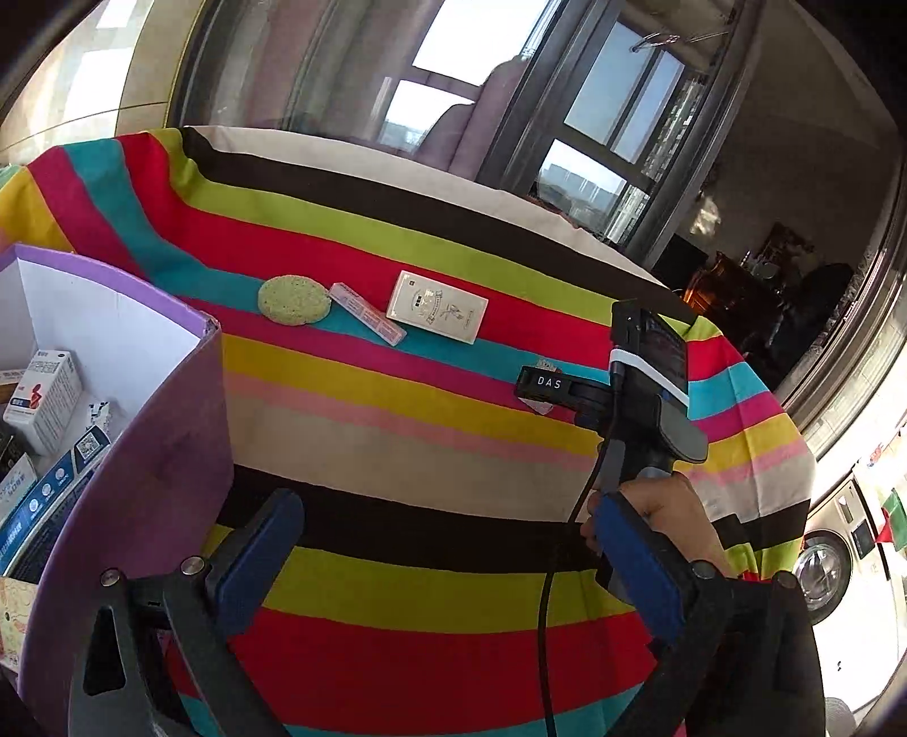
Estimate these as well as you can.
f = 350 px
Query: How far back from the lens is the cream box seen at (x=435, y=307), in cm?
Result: 34.7 cm
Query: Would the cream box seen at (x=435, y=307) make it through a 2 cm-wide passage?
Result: no
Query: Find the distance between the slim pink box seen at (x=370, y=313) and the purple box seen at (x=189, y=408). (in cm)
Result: 24.7 cm
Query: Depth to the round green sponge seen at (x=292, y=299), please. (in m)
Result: 0.314 m
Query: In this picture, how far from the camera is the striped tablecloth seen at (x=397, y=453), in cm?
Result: 25.0 cm
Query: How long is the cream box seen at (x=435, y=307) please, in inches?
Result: 3.8 in
